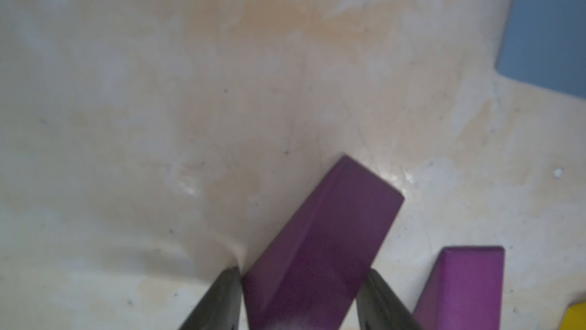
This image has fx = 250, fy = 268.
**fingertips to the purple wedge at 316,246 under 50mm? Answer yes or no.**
yes

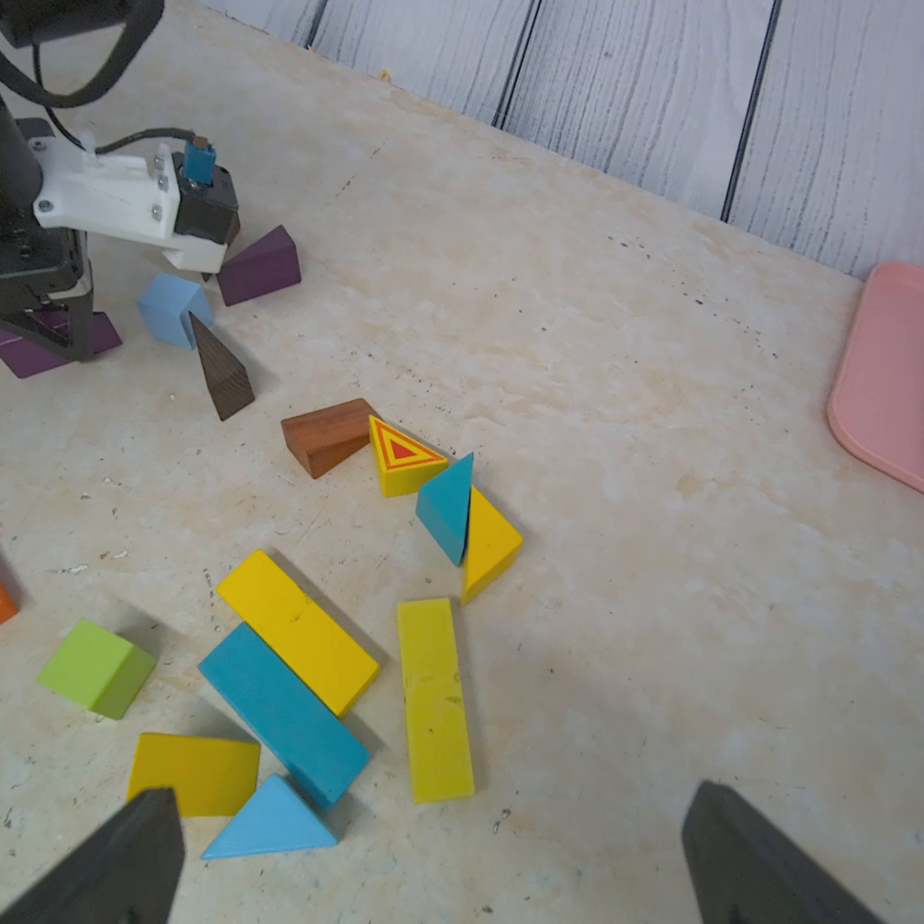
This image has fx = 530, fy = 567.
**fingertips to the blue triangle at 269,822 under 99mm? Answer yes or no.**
no

